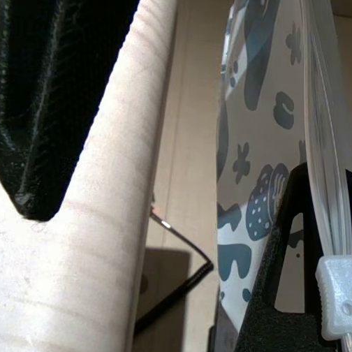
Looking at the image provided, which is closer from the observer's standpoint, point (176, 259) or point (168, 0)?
point (168, 0)

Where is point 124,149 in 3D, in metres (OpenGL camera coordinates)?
(-0.028, 0.015, -0.278)

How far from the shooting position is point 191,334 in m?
0.96

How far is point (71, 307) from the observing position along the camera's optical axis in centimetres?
22.4

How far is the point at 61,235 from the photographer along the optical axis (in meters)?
0.24

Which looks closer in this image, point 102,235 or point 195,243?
point 102,235

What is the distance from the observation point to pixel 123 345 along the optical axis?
0.775ft

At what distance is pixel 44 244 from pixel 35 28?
0.600 feet

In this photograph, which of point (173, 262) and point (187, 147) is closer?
point (173, 262)

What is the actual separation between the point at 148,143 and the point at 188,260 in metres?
0.78

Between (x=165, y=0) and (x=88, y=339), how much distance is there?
0.25m

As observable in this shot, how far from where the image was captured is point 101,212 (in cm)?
25.2

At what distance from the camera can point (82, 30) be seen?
0.07m

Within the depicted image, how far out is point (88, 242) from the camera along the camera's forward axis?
0.24m

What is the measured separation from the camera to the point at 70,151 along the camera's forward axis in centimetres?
7.3

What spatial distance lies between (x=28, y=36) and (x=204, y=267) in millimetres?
993

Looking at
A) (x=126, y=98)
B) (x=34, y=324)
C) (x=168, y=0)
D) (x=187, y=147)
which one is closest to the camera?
(x=34, y=324)

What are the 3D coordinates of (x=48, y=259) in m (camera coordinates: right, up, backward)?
(-0.058, -0.040, -0.233)

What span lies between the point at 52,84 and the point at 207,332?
0.96 metres

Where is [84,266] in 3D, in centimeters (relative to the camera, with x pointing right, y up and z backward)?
(-4.3, -4.5, -23.6)

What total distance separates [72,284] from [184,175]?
0.97 metres

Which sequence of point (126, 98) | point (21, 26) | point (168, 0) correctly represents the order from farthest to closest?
1. point (168, 0)
2. point (126, 98)
3. point (21, 26)

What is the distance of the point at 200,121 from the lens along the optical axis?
1.29m
